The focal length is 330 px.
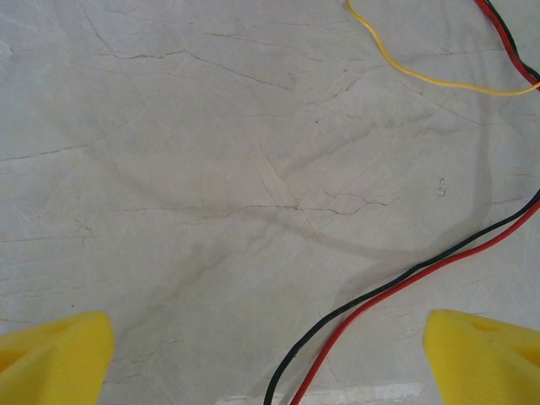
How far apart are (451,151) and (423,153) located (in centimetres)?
1.9

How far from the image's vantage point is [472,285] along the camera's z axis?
18.2cm

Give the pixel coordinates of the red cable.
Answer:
[364, 305]

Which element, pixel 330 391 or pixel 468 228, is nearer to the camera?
pixel 330 391

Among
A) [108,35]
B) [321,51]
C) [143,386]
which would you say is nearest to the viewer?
[143,386]

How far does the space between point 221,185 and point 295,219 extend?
42 millimetres

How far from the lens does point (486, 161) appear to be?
0.656 ft

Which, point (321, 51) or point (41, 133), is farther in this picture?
point (321, 51)

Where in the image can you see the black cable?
(396, 283)

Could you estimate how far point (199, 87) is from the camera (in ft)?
0.57

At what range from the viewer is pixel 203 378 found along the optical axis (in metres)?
0.15

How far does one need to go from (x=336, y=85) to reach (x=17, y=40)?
0.17 m

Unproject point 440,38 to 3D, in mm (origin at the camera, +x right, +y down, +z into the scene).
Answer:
(113, -107, 211)

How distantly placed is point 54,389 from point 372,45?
218mm

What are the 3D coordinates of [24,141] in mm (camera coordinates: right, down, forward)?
(-113, -29, 154)

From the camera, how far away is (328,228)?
173mm

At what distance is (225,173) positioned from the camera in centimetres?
16.9

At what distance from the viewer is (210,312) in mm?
155

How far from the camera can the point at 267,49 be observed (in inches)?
7.35
